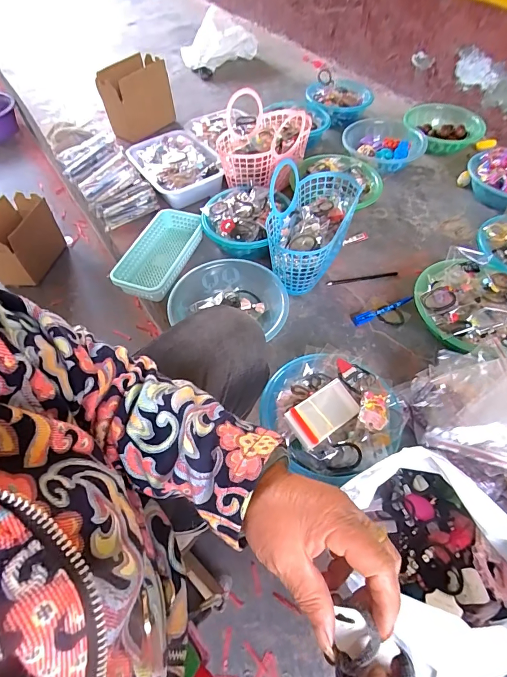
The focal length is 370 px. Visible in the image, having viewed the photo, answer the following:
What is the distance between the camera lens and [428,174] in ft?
3.67

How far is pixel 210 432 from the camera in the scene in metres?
0.29

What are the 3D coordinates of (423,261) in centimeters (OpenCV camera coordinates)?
(41.4, -18.7, 90.1)

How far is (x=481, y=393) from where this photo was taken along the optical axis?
0.60 meters

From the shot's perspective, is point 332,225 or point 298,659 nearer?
point 298,659

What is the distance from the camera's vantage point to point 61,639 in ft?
0.37

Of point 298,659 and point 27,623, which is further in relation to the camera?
point 298,659

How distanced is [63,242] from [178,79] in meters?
0.89

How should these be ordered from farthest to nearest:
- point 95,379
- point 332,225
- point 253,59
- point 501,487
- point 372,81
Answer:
point 253,59 > point 372,81 > point 332,225 > point 501,487 > point 95,379

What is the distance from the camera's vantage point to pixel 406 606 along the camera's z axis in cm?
43.3

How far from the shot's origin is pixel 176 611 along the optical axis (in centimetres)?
30.1

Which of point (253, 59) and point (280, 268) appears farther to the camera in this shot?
point (253, 59)

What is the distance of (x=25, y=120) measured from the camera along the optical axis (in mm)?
1713

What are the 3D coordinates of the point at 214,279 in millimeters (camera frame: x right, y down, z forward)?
(-88, -135, 844)

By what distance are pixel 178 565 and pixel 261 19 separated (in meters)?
2.35

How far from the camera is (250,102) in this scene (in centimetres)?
135.2

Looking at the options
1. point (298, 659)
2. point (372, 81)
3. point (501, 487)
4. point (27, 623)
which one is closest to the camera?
point (27, 623)

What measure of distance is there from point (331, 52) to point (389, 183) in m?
0.89

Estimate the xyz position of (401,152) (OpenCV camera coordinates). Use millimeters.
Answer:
(436, -547, 1090)

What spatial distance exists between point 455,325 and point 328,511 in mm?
590

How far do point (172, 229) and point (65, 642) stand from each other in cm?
94.8

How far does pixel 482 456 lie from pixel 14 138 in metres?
2.08

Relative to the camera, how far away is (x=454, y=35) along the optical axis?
118.9cm
